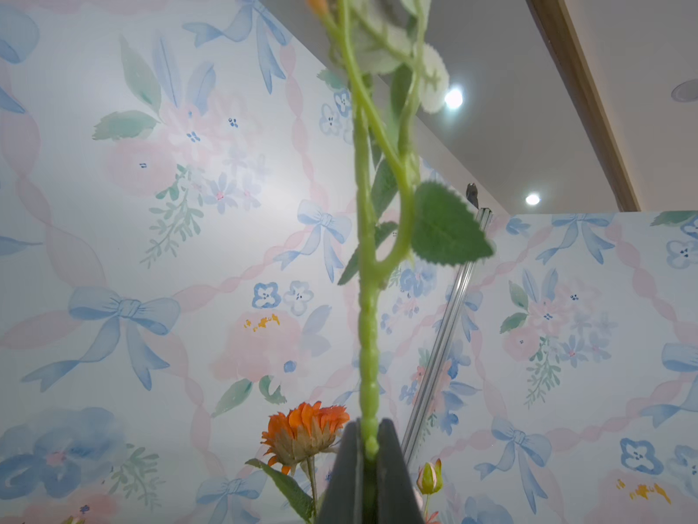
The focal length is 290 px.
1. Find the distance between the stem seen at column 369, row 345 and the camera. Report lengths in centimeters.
8.5 centimeters.
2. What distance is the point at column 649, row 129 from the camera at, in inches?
64.3 inches.
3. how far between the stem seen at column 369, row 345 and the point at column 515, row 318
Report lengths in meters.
0.859 meters.
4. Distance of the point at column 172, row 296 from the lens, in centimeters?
54.2 centimeters.
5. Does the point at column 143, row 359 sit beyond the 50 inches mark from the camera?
Nope.
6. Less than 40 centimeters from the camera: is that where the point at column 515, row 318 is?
Nope.
